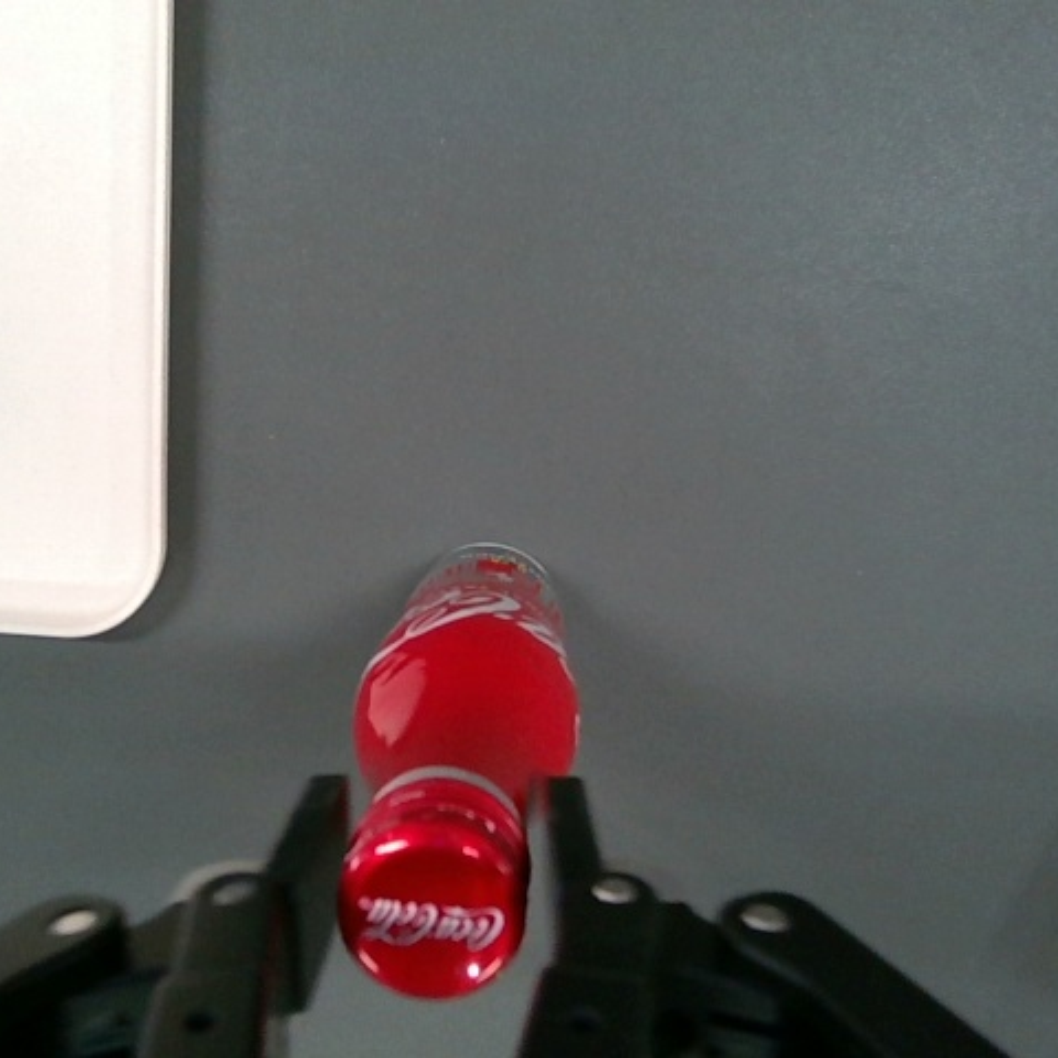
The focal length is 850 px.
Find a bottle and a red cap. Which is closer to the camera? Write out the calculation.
Bottle: at (466, 699), depth ≈ 16.9 cm
Red cap: at (430, 904), depth ≈ 12.1 cm
Depths: 12.1 < 16.9
Closer to the camera: red cap
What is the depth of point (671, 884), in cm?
30.8
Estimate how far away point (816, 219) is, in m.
0.278
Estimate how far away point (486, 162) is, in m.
0.277
